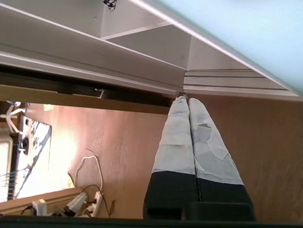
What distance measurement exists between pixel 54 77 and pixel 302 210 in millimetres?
1014

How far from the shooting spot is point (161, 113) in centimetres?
112.3

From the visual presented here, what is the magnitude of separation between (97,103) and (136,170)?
632 mm

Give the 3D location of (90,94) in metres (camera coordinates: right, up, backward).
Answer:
(-0.245, 0.081, -0.854)

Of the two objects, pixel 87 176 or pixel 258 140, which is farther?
pixel 87 176

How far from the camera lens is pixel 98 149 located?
5.667ft

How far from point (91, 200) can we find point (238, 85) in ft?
4.94

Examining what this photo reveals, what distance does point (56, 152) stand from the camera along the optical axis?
7.885ft

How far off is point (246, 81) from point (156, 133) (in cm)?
62.4

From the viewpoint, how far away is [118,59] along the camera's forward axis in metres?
0.78

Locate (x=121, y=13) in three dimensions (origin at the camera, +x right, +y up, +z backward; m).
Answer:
(-0.084, 0.287, -0.590)

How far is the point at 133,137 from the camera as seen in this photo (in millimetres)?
1401

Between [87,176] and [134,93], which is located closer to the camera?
[134,93]

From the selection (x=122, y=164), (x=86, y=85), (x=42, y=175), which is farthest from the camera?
(x=42, y=175)

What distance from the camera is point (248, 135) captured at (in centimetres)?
83.3

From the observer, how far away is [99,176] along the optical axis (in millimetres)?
1683

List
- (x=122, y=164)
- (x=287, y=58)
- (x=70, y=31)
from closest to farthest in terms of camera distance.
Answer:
1. (x=287, y=58)
2. (x=70, y=31)
3. (x=122, y=164)

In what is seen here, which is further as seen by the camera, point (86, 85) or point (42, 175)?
point (42, 175)

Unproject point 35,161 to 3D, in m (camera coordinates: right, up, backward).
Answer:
(-1.535, -0.622, -2.810)

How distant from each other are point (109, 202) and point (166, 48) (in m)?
1.20

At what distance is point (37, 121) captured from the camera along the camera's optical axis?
2.99 m

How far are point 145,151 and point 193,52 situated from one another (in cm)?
66.6

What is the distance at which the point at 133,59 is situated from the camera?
81.8cm
